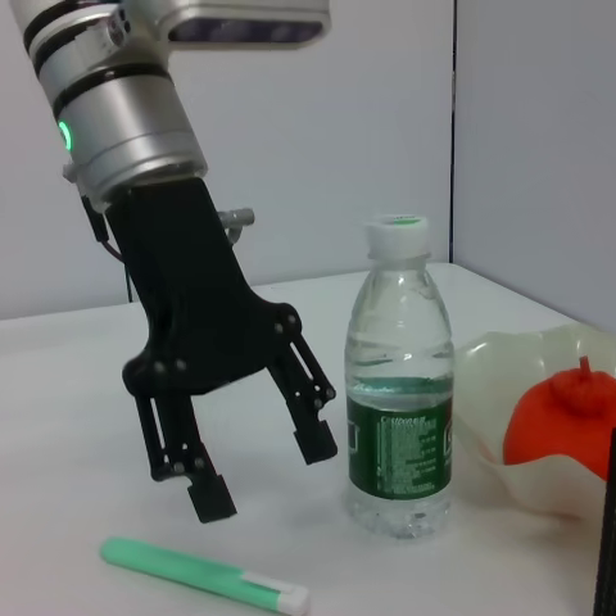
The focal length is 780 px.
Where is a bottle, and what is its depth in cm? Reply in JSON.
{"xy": [401, 386], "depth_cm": 40.5}
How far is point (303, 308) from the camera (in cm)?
82.5
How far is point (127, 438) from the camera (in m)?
0.564
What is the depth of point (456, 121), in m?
0.924
